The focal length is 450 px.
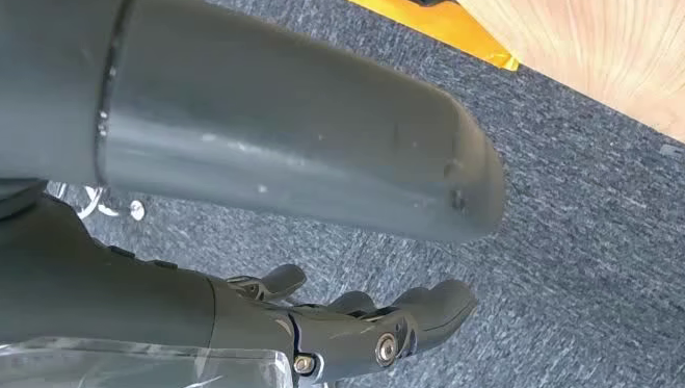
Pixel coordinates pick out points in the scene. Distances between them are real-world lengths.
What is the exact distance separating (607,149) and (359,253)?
441mm

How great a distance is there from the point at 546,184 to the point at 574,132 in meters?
0.09

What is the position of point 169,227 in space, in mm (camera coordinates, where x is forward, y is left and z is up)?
(1044, 399, -77)

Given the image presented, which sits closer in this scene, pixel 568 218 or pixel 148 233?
pixel 568 218

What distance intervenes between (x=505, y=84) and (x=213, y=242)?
68.2 centimetres

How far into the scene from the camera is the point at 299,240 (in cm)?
89.6

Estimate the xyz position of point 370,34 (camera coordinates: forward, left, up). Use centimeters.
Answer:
(76.5, -4.9, 27.4)

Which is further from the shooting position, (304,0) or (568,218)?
(304,0)

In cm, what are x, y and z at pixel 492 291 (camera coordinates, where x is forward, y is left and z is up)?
(72.7, -24.5, -16.0)

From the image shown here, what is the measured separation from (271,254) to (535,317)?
0.51 metres

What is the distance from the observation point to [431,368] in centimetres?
79.8

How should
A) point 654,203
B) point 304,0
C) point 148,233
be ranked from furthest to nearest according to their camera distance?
point 148,233, point 304,0, point 654,203

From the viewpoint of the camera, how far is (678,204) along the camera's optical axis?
1.928 feet

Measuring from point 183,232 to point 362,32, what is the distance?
600 millimetres

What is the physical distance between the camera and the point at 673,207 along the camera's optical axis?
591 mm

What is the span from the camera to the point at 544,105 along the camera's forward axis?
650 millimetres

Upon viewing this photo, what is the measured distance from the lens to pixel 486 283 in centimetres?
72.9

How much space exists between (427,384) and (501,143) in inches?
17.67

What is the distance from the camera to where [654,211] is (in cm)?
60.1

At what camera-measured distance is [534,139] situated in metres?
0.66

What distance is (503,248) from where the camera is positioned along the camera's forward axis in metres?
0.71

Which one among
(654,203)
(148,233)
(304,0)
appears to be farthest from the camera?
(148,233)
